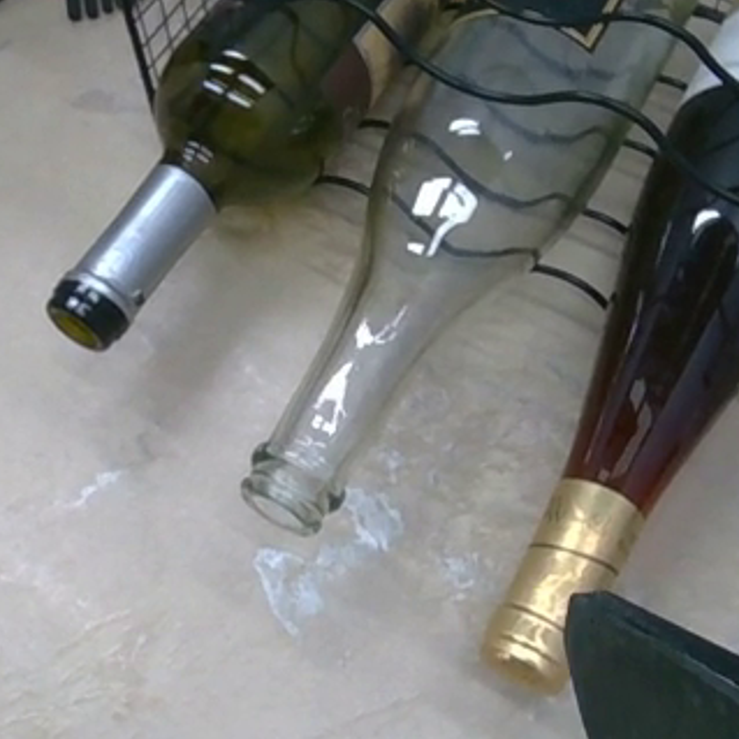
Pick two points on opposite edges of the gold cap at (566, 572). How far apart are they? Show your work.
Physical size ≈ 6.5 cm
Edges: (514, 680), (606, 490)
Apparent size = √((606 − 514)² + (680 − 490)²) = 211 px
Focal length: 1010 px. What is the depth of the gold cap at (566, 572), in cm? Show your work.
Depth = focal length × physical size / apparent size = 1010 × 6.5 / 211 = 31.1 cm
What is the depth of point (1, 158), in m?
0.455
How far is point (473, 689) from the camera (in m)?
0.338
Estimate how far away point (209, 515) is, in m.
0.371
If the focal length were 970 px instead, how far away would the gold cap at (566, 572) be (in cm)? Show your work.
Depth = focal length × physical size / apparent size = 970 × 6.5 / 211 = 29.9 cm
